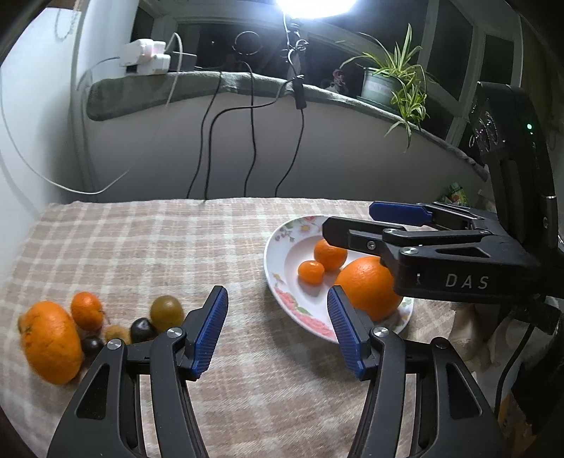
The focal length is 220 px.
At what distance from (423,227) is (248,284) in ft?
1.342

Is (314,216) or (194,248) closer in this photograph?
(194,248)

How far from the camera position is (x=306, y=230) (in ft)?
0.898

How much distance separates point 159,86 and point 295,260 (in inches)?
15.54

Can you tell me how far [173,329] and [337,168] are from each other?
0.524 m

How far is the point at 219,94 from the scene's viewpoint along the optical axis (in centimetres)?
33.5

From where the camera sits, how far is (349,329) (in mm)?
80

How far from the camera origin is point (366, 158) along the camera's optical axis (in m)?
0.514

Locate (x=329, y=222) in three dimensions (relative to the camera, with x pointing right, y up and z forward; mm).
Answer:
(33, 7, 136)

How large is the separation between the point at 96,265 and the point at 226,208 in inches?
8.05

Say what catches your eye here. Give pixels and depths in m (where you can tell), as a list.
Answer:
- greenish-brown round fruit (166, 312): 0.155 m
- small mandarin (86, 311)
- checked tabletop (148, 247): 0.231 m

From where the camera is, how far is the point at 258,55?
0.379m

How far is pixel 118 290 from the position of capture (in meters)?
0.177

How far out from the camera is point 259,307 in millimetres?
207

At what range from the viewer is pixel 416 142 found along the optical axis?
508mm

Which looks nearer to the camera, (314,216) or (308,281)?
(308,281)

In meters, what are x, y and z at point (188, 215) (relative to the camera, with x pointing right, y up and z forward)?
(-0.127, 0.027, 0.291)

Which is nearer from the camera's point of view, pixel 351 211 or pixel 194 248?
pixel 194 248
